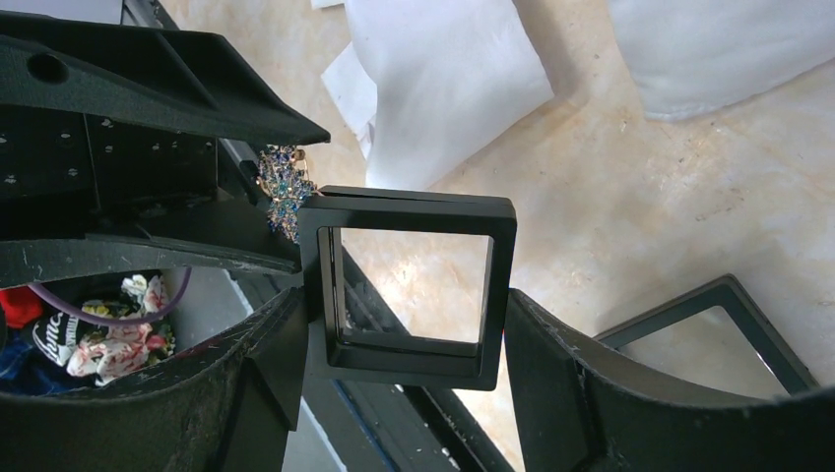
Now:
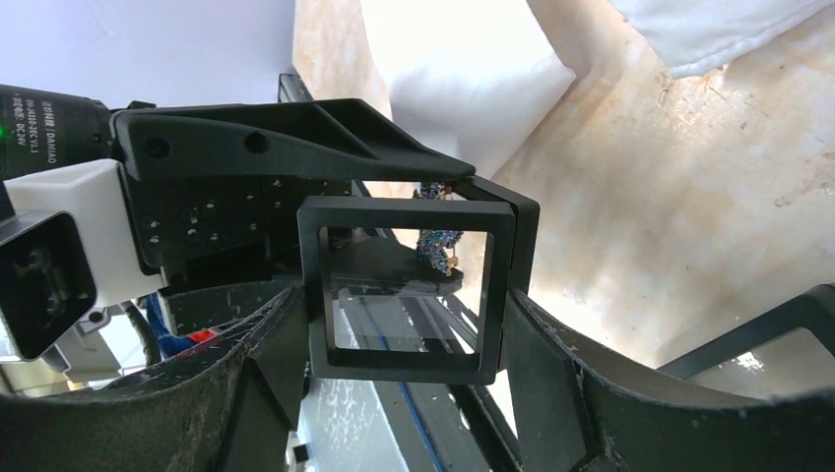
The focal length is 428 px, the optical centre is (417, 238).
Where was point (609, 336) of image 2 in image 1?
[555, 309]
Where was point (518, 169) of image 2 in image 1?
[476, 163]
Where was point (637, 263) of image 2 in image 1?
[586, 252]
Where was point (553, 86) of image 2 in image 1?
[536, 101]
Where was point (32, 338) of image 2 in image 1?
moved
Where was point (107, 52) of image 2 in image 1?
out of view
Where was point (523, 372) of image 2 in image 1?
on the gripper
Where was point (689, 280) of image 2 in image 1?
[627, 268]
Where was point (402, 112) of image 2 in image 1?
[390, 102]
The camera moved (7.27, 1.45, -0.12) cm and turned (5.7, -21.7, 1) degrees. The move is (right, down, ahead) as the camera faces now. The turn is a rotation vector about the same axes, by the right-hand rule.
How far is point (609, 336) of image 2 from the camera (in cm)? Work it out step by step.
Match in image 1: (555, 309)
Lens distortion: small
Without the rotation = (555, 309) rotated by (-5.7, 21.7, -1) degrees = (780, 372)
Disparity in x = 780 - 609 = 171 px
Pixels from centre = 780 - 417 = 363 px
Depth = (focal length * move right - pixels from centre * move ahead) / disparity = (428 * 7.27 - 363 * (-0.12)) / 171 = (3111.56 - (-43.56)) / 171 = 3155.12 / 171 = 18.5 cm
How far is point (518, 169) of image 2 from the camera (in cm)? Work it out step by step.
Match in image 1: (476, 163)
Lens distortion: small
Without the rotation = (476, 163) rotated by (-5.7, 21.7, -1) degrees = (656, 197)
Disparity in x = 656 - 518 = 138 px
Pixels from centre = 656 - 417 = 239 px
Depth = (focal length * move right - pixels from centre * move ahead) / disparity = (428 * 7.27 - 239 * (-0.12)) / 138 = (3111.56 - (-28.68)) / 138 = 3140.24 / 138 = 22.8 cm
